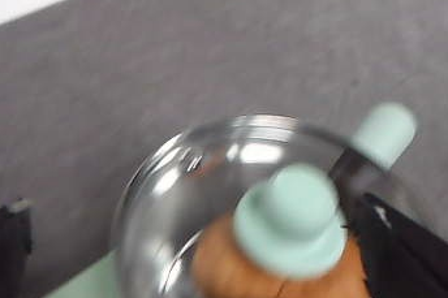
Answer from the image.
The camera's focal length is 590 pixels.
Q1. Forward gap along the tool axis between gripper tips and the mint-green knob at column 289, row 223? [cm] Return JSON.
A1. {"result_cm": 10.3}

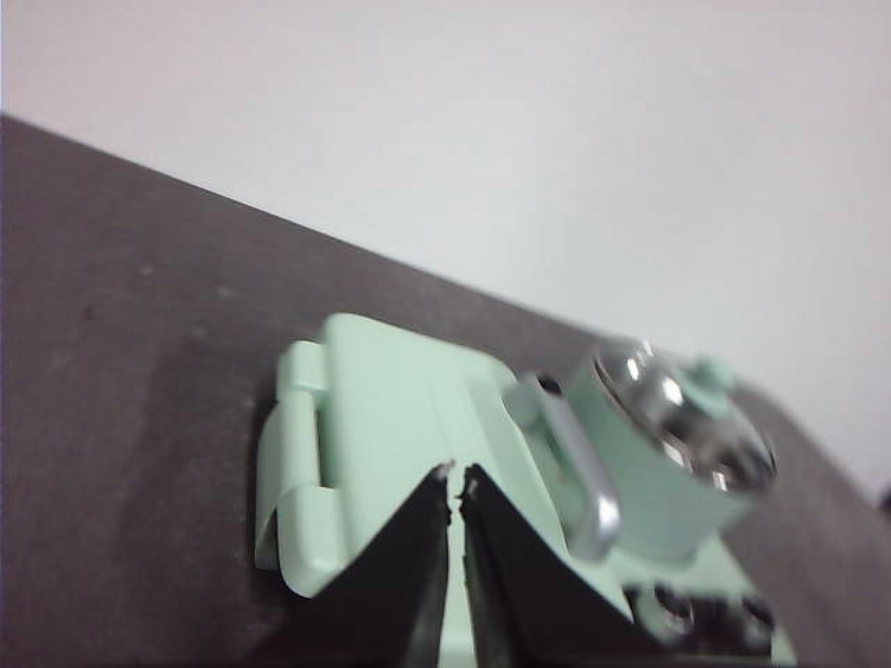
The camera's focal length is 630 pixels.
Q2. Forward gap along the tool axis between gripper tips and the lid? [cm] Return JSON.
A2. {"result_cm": 31.1}

